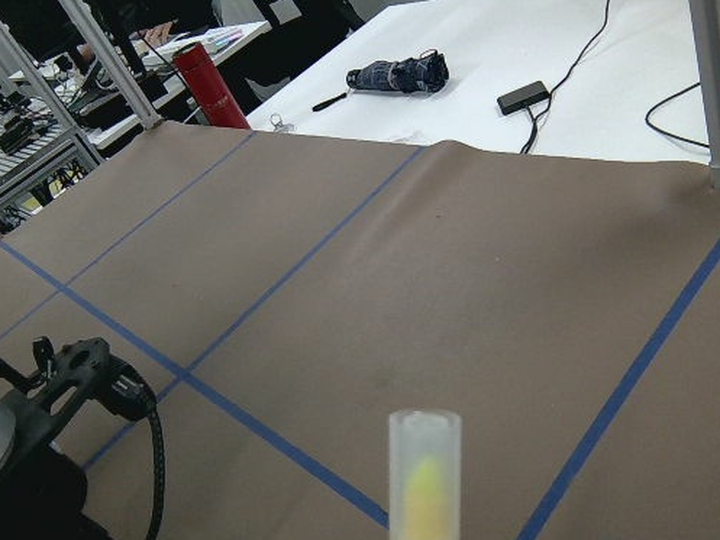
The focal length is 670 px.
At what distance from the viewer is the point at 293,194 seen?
2.928 feet

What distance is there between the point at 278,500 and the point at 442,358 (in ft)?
0.555

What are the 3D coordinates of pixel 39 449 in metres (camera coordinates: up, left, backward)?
(-0.096, 0.171, -0.358)

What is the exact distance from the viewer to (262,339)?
2.208 feet

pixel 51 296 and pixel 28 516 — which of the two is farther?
pixel 51 296

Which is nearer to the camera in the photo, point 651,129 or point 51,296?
point 651,129

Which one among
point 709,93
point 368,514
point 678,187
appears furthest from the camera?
point 678,187

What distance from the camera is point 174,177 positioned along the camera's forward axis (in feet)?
3.740

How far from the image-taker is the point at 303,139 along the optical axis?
1.026 m

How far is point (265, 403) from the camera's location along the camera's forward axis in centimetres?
59.8

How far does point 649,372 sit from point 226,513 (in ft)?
1.081

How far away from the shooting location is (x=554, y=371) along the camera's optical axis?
48.6 cm

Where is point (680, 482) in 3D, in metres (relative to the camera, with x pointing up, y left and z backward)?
(-0.124, -0.186, -0.386)

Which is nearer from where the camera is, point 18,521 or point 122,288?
point 18,521

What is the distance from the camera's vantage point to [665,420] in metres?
0.419

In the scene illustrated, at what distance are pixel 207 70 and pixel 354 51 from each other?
1.409 feet

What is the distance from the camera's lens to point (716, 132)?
51.6cm

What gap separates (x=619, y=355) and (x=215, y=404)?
14.24 inches

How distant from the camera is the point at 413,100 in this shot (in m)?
1.221

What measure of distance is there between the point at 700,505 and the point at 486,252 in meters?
0.302

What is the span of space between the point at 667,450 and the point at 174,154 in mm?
1034

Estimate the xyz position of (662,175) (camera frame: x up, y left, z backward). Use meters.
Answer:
(0.084, -0.271, -0.596)

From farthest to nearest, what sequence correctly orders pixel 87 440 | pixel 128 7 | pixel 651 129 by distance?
pixel 128 7
pixel 651 129
pixel 87 440
